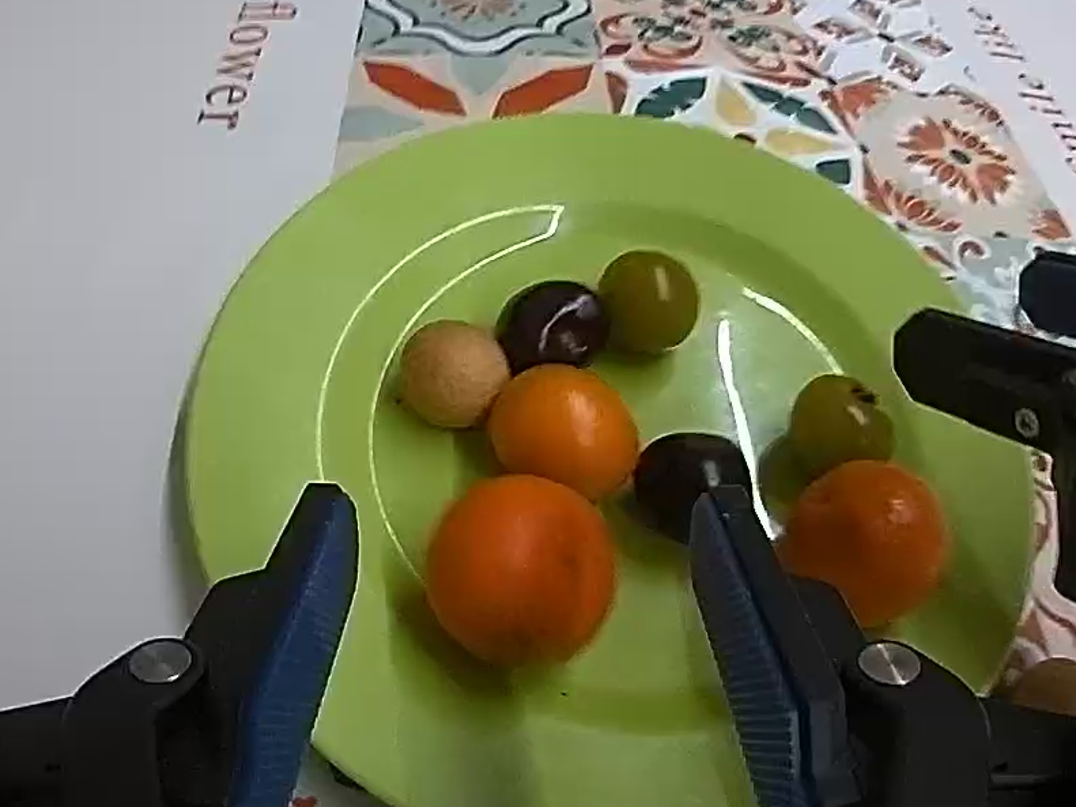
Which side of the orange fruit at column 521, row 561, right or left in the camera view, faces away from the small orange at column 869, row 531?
left
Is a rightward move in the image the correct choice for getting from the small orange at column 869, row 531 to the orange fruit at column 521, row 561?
no
